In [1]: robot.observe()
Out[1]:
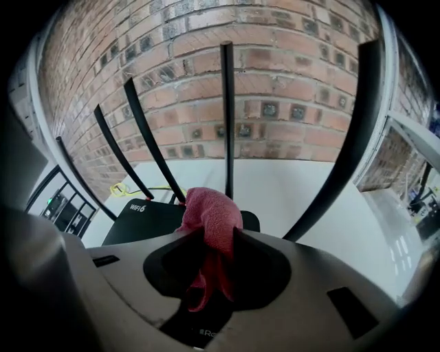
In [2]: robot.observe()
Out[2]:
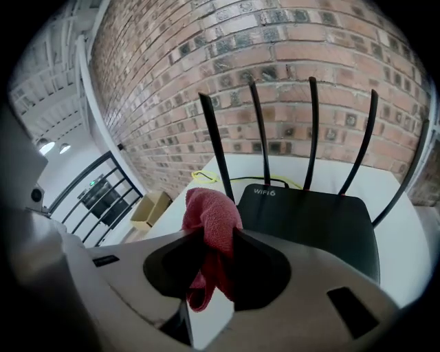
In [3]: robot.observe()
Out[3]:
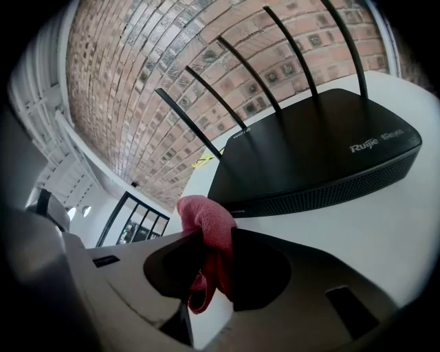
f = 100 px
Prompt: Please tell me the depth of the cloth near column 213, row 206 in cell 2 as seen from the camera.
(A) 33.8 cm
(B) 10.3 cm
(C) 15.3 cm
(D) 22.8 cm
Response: B

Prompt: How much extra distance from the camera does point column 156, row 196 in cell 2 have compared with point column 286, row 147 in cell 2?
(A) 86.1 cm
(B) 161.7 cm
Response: A

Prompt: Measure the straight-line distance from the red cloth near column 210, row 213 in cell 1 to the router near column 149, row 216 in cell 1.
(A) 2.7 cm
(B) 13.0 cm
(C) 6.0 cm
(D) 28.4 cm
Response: B

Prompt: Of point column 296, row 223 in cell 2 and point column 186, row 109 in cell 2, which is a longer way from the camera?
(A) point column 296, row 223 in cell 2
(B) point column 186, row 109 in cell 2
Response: B

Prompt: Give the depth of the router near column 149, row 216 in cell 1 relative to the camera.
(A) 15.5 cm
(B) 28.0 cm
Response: A

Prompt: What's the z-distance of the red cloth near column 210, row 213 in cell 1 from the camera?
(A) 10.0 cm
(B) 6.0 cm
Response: A

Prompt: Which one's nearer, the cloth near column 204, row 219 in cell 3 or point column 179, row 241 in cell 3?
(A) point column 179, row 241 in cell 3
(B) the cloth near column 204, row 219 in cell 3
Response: A

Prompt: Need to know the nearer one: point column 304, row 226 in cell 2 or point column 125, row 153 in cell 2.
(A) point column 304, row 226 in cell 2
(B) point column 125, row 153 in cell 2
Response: A

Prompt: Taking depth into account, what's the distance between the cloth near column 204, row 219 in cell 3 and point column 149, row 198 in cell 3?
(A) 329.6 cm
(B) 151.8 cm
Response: B

